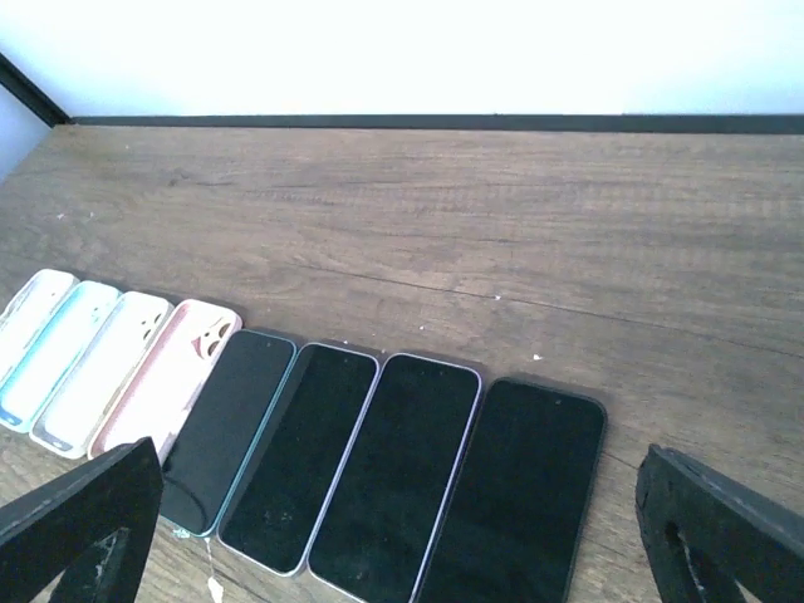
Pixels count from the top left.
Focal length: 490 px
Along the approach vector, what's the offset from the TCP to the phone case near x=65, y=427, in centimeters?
approximately 25.8 centimeters
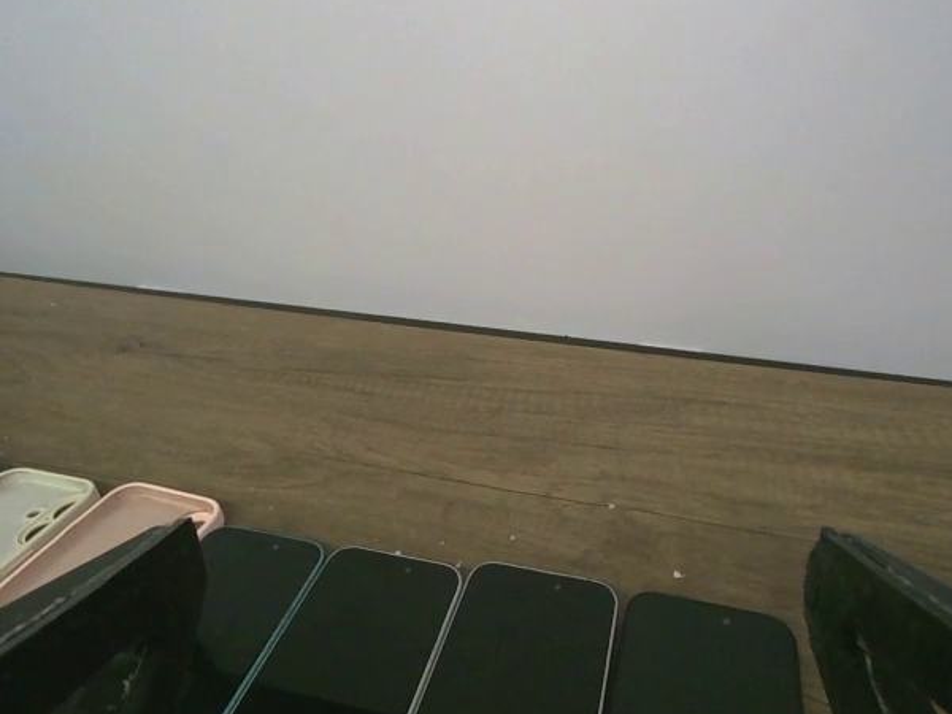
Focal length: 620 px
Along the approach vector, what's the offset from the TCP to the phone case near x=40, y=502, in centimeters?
approximately 21.3 centimeters
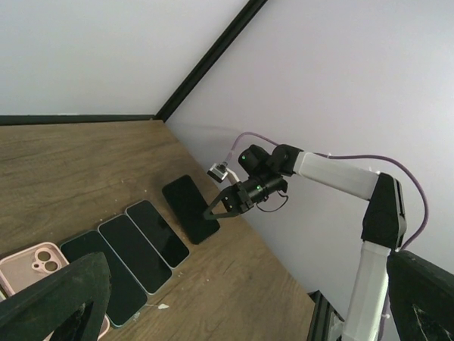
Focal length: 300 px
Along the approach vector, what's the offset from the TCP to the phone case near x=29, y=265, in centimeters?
approximately 22.0 centimeters
